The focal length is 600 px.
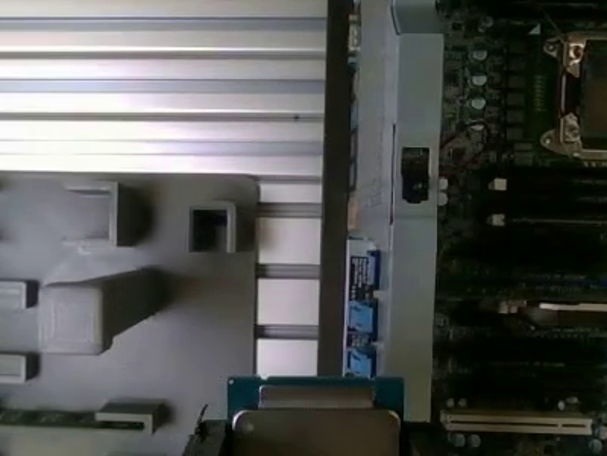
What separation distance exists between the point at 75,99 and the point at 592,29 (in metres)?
0.324

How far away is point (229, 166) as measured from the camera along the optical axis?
38.8 centimetres

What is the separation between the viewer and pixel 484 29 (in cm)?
37.2

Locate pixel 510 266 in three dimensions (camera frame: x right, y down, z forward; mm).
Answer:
(125, 24, 371)

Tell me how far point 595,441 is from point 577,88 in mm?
211

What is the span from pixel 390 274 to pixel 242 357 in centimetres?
19.1

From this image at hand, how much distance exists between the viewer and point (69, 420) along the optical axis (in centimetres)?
36.5

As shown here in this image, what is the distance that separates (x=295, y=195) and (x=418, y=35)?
0.600ft

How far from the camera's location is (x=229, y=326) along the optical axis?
0.382m

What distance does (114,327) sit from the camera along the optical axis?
0.869ft

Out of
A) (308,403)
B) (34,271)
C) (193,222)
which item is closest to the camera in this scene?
(308,403)

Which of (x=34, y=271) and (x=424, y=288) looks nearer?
(x=424, y=288)

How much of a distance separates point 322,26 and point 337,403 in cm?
29.1

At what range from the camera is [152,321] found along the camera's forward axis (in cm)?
38.0

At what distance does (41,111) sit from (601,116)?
350mm

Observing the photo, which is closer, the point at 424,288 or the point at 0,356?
the point at 424,288

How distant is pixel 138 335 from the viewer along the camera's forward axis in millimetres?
379

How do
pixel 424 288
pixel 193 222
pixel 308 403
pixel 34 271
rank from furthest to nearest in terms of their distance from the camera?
pixel 34 271 → pixel 193 222 → pixel 424 288 → pixel 308 403

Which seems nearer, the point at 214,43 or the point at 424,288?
the point at 424,288

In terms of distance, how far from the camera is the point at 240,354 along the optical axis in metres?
0.382

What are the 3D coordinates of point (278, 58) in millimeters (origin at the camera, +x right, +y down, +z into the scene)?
(-17, -108, 389)

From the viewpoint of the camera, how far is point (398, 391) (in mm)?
164

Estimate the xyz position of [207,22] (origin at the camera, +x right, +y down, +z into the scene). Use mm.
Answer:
(-62, -132, 388)
